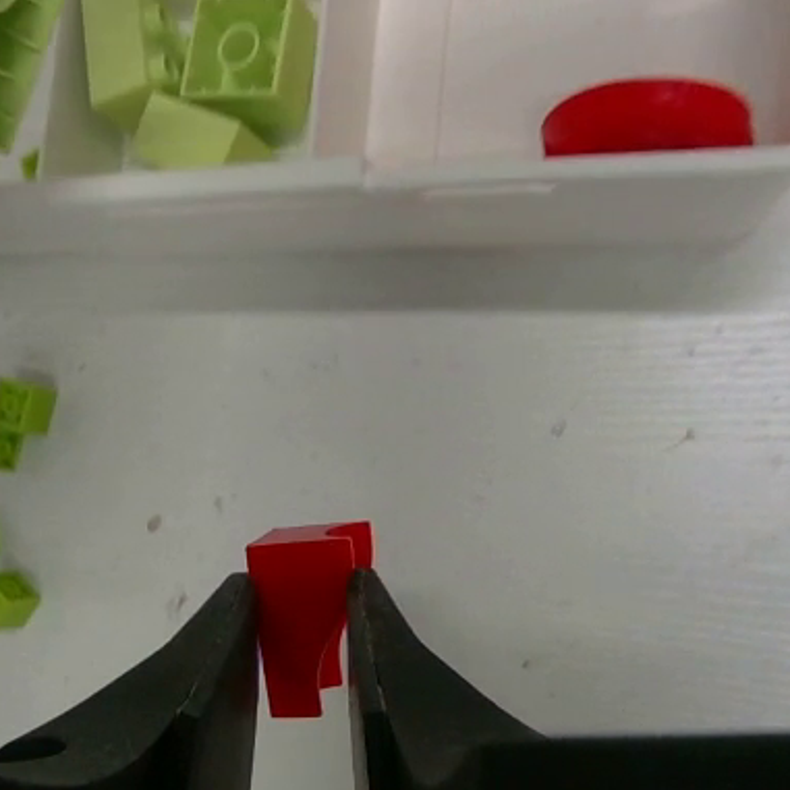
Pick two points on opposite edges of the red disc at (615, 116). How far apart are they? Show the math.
True size ~ 4.5 cm
Opposite edges: (543, 120), (750, 110)
Apparent size = sqrt((750 - 543)**2 + (120 - 110)**2) = 207 px
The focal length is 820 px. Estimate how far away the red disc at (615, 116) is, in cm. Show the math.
Depth = focal length * true size / apparent size = 820 * 4.5 / 207 = 17.8 cm
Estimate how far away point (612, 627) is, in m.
0.211
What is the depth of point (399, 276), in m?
0.238
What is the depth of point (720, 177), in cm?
15.4
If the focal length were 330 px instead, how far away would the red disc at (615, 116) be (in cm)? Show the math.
Depth = focal length * true size / apparent size = 330 * 4.5 / 207 = 7.2 cm
